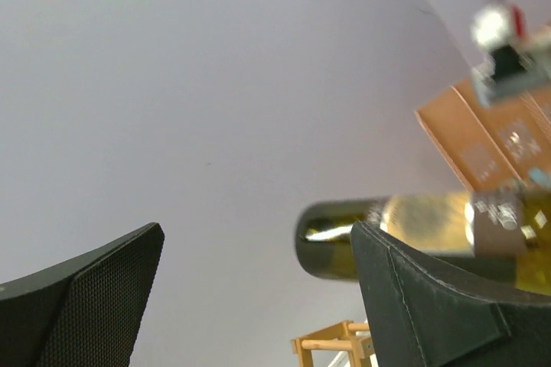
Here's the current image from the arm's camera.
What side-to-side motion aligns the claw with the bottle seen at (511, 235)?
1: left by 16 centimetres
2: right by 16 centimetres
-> 2
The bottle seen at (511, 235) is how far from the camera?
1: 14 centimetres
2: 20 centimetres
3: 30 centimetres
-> 2
